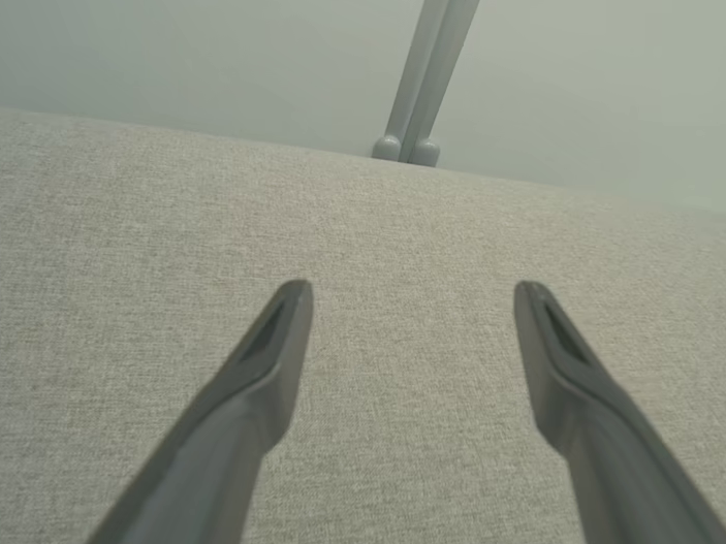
[request] How far into the scene is the point near (438, 37), counting from the camera?
[reply] The camera sees the point near (438, 37) at a depth of 619 millimetres.
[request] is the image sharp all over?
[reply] No, the gripper fingers up close are blurry while the textured surface is fairly clear.
[request] Camera-to-spot at pixel (413, 230) range?
[reply] The distance from the camera to the spot at pixel (413, 230) is 312 millimetres.
[request] Tell me if the spot at pixel (132, 200) is nearer to the camera than 700 millimetres. Reply YES or NO.
[reply] YES
[request] Camera-to-spot at pixel (407, 31) range?
[reply] From where the picture was taken, the spot at pixel (407, 31) is about 613 millimetres away.
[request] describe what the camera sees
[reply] Two grey gripper fingers are held open over a plain grey-beige fabric-like surface, with a pale backdrop and a pair of grey rounded-end bars at the far edge.
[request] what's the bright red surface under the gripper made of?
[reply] It's not red, it's grey-beige; looks like woven fabric.
